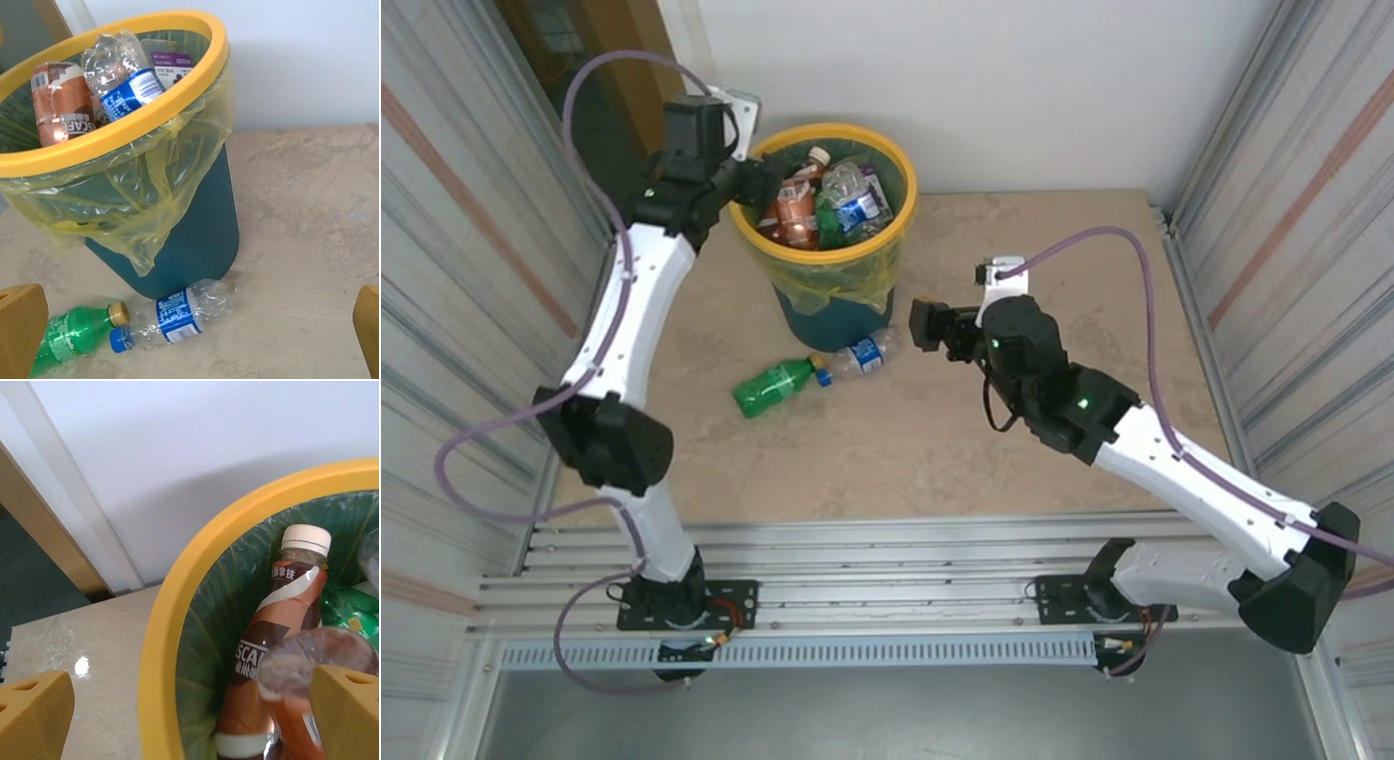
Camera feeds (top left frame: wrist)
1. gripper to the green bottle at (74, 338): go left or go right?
Left.
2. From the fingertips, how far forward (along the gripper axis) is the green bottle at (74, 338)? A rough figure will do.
7 inches.
